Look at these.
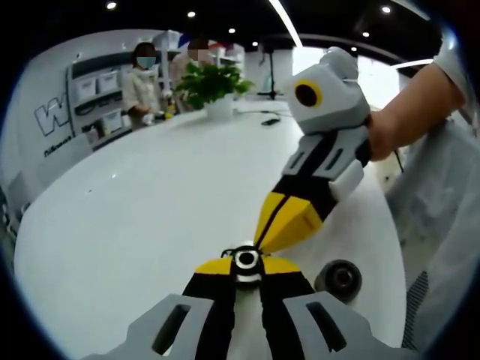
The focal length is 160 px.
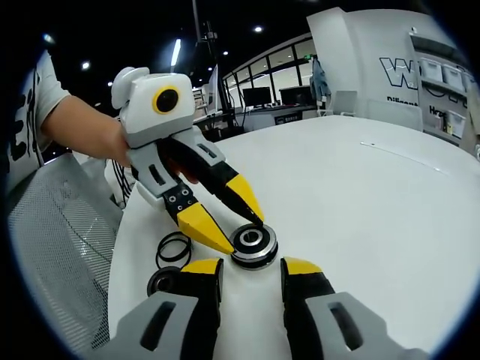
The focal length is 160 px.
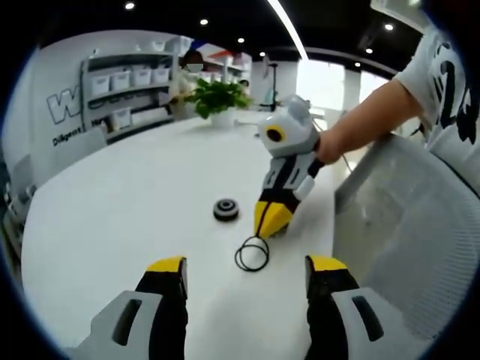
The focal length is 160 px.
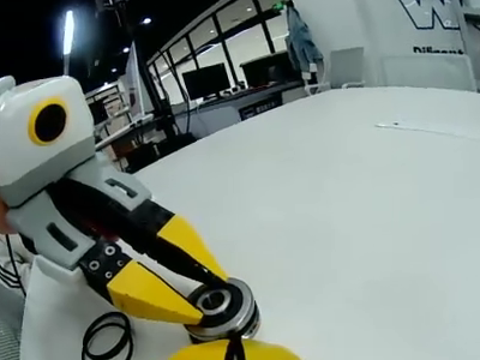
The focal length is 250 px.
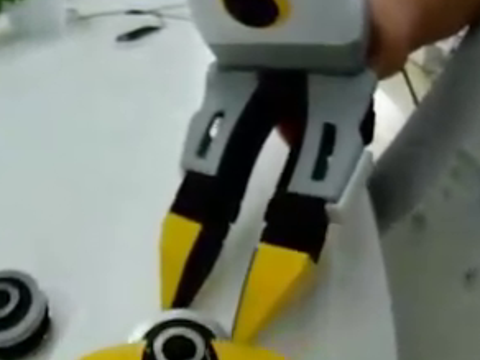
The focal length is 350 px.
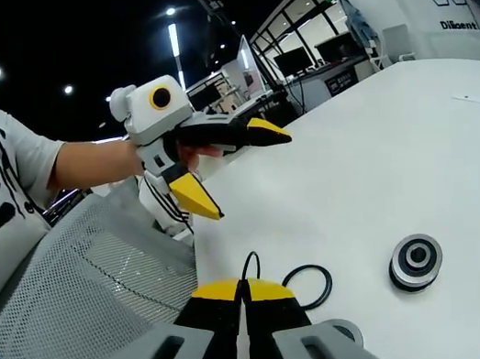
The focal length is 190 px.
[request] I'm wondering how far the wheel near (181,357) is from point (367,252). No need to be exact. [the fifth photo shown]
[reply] roughly 129 mm
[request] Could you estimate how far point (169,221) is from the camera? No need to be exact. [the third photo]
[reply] The camera is 246 mm from point (169,221).
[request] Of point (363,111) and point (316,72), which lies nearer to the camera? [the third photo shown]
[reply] Point (363,111) is nearer.
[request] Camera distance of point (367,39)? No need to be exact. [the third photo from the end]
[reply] Around 1857 mm.
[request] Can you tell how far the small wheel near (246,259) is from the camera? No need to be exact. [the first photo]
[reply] It's roughly 126 mm from the lens.
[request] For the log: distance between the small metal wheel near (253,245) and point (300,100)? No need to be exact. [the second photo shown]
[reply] 2668 mm or so.
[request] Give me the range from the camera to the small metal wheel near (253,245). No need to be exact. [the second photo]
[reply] It's 121 mm away.
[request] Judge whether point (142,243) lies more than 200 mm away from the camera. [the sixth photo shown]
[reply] yep
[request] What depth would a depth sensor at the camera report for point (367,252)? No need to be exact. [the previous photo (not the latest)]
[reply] Depth: 201 mm.
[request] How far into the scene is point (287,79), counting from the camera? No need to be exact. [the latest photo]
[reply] Looks like 2421 mm.
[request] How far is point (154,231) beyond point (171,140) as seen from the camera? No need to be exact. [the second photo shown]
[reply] About 39 mm further away.
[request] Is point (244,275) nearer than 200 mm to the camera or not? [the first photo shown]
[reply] yep
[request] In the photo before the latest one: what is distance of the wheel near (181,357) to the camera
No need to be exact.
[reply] That's 123 mm.
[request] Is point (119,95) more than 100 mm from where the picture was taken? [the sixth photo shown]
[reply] yep
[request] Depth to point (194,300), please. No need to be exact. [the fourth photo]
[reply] Roughly 129 mm from the viewpoint.
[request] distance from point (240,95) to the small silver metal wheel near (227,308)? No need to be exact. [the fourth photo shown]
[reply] Approximately 2288 mm.
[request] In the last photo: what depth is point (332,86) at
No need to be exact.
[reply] That's 1772 mm.
